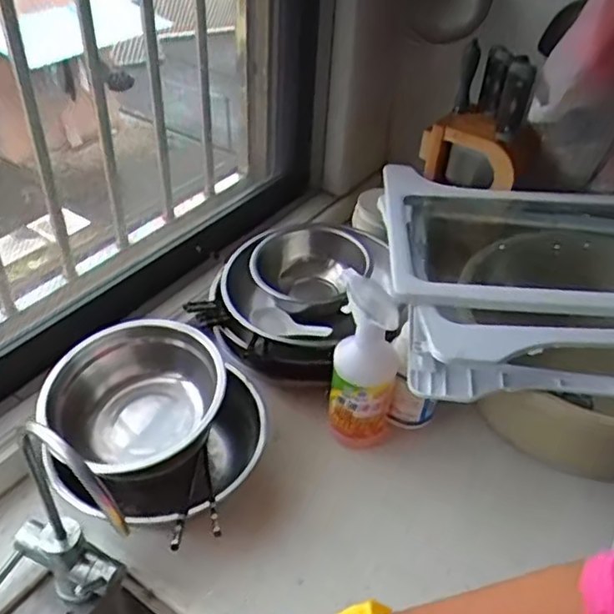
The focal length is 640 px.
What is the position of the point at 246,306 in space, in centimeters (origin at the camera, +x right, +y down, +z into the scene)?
(-7.9, -0.1, 82.7)

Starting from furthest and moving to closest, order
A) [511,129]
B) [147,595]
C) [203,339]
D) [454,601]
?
1. [511,129]
2. [203,339]
3. [147,595]
4. [454,601]

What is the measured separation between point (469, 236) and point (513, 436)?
1.117 feet

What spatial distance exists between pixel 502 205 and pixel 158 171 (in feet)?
1.754

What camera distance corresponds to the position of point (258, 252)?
0.828 metres

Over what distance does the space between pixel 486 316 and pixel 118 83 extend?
61.8 cm

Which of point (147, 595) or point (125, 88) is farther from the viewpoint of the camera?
point (125, 88)

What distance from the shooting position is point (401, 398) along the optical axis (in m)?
0.758

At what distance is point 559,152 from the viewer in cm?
88.2

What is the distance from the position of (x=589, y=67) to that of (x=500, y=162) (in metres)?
0.160

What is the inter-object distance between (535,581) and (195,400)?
1.474 feet

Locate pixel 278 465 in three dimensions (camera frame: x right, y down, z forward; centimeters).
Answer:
(-3.5, 19.3, 77.7)

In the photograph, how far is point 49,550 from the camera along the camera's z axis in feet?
1.884

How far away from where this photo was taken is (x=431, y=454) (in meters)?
0.807

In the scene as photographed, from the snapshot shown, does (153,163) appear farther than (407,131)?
No

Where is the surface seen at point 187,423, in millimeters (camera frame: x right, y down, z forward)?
(-133, 130, 709)

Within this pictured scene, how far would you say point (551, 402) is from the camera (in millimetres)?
656

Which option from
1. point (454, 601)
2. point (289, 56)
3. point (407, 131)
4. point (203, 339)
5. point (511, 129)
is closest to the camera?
point (454, 601)

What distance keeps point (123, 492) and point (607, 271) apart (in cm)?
66.6

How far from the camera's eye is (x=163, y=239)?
3.508ft

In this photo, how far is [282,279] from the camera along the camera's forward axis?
0.841 metres

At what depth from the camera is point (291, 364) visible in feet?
2.550

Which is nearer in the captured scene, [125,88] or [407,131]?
[125,88]
